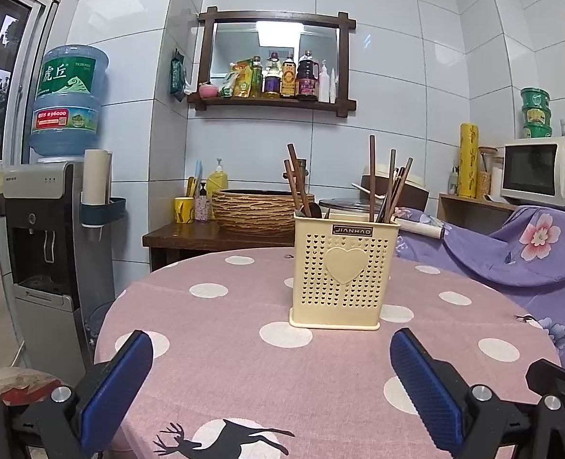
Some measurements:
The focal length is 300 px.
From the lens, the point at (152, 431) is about 0.185 metres away.
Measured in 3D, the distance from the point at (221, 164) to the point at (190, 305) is 1.006 metres.
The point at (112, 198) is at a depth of 0.902 metres.
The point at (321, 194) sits 1.379 metres from the camera.
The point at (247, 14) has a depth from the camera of 1.172 metres.
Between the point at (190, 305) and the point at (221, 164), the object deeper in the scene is the point at (221, 164).
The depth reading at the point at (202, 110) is 1.296 metres.
